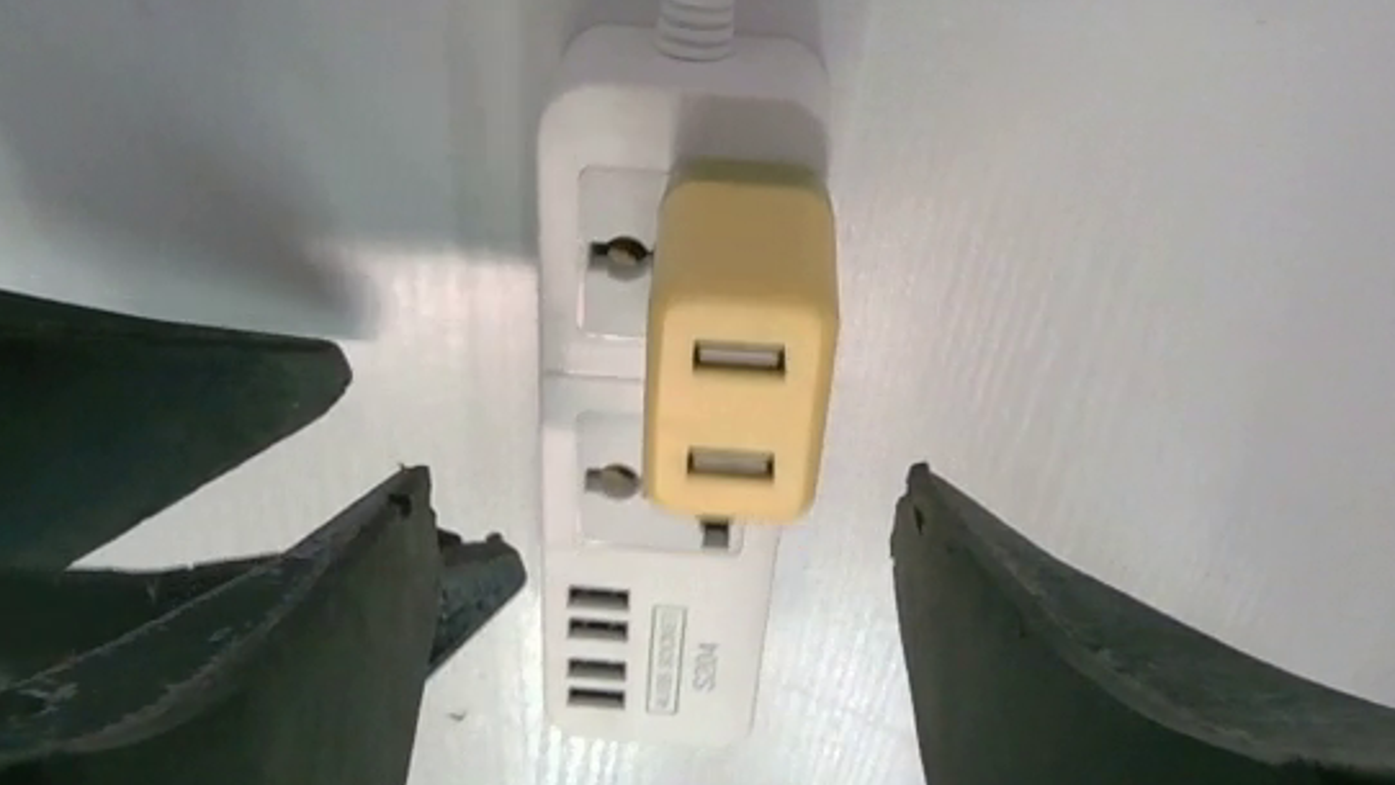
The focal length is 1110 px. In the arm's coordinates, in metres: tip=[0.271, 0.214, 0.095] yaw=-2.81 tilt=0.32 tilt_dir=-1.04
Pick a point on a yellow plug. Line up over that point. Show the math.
Yellow plug: pixel (739, 310)
Going straight down, the gripper lands at: (671, 445)
Gap right in the image ~ 0.010 m
Gap up in the image ~ 0.022 m
Image right, in the arm's axes = (cos(yaw), sin(yaw)) = (cos(-2.81), sin(-2.81)) = (-0.946, -0.326)
Image up, in the arm's axes = (-sin(yaw), cos(yaw)) = (0.326, -0.946)
Move = gap right * image right + gap up * image up = 0.010 * (-0.946, -0.326) + 0.022 * (0.326, -0.946) = (-0.002, -0.024) m
Goal = tip + move = (0.271, 0.214) + (-0.002, -0.024) = (0.269, 0.190) m
Length of the move = sqrt((-0.002)**2 + (-0.024)**2) = 0.024 m
Lined up before moving (within 0.02 m)? 0.024 >= 0.02, so no
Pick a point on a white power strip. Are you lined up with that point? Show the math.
White power strip: pixel (657, 580)
Going straight down, the gripper lands at: (671, 445)
Gap right in the image ~ -0.005 m
Gap up in the image ~ -0.069 m
Image right, in the arm's axes = (cos(yaw), sin(yaw)) = (cos(-2.81), sin(-2.81)) = (-0.946, -0.326)
Image up, in the arm's axes = (-sin(yaw), cos(yaw)) = (0.326, -0.946)
Move = gap right * image right + gap up * image up = -0.005 * (-0.946, -0.326) + (-0.069) * (0.326, -0.946) = (-0.018, 0.067) m
Goal = tip + move = (0.271, 0.214) + (-0.018, 0.067) = (0.253, 0.281) m
Length of the move = sqrt((-0.018)**2 + 0.067**2) = 0.069 m
Lined up (within 0.02 m)? 0.069 >= 0.02, so no
